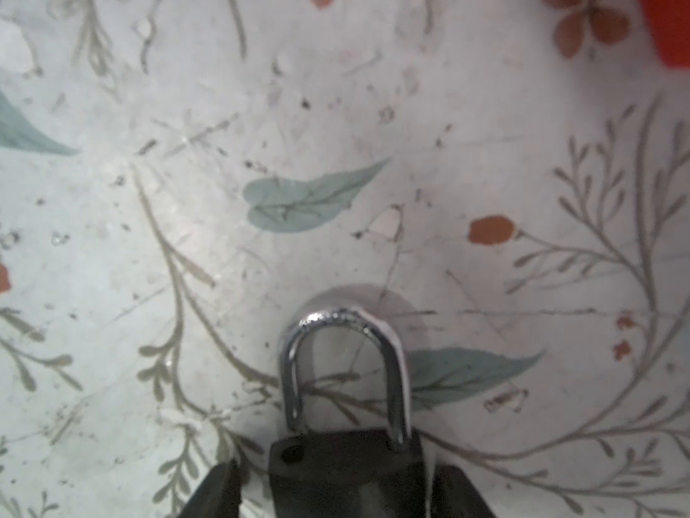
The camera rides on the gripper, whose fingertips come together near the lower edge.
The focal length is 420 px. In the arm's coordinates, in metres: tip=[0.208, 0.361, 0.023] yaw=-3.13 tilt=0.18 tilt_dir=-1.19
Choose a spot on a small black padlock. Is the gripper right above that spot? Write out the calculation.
Small black padlock: at (348, 481)
Spot straight below the gripper: (333, 489)
Offset right in the image ≈ 0.003 m
Offset up in the image ≈ 0.011 m
Image right, in the arm's axes = (cos(yaw), sin(yaw)) = (cos(-3.13), sin(-3.13)) = (-1.000, -0.012)
Image up, in the arm's axes = (-sin(yaw), cos(yaw)) = (0.012, -1.000)
Move = offset right * image right + offset up * image up = 0.003 * (-1.000, -0.012) + 0.011 * (0.012, -1.000) = (-0.003, -0.011) m
Target = tip + move = (0.208, 0.361) + (-0.003, -0.011) = (0.205, 0.350) m
Length of the move = sqrt((-0.003)^2 + (-0.011)^2) = 0.011 m
Lined up (within 0.02 m)? 0.011 < 0.02, so yes
